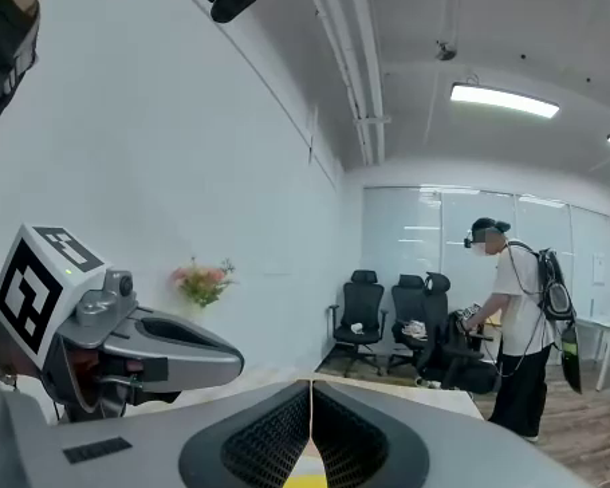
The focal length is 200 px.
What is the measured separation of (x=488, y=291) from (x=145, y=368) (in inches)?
114.35

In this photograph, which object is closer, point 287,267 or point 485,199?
point 287,267

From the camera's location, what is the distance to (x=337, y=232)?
2307 mm

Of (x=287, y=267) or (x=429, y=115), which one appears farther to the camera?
(x=429, y=115)

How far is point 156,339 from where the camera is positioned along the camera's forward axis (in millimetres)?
123

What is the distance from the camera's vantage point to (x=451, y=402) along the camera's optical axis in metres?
0.353

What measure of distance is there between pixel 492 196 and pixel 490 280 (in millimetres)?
1076

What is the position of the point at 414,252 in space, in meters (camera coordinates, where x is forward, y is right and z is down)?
(2.215, 1.304, 0.075)

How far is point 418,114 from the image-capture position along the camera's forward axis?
226.6cm

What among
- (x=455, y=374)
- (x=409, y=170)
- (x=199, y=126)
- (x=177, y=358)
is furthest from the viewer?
(x=409, y=170)

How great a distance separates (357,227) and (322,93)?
149.8 centimetres

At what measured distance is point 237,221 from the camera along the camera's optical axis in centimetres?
86.3

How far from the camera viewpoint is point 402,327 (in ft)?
6.189

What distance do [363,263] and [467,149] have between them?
2.078m

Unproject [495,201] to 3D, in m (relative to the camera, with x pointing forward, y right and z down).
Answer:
(1.952, 2.355, -0.628)

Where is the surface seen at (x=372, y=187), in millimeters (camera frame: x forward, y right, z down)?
(2451, 824, -729)

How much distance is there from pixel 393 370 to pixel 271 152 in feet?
7.256

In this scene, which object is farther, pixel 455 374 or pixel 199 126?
pixel 455 374

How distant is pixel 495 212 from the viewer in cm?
193.6

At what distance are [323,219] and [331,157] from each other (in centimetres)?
71.5

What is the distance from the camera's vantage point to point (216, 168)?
0.754m

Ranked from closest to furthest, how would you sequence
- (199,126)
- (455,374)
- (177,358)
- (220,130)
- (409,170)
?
(177,358), (199,126), (220,130), (455,374), (409,170)

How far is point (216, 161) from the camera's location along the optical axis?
75.0 centimetres
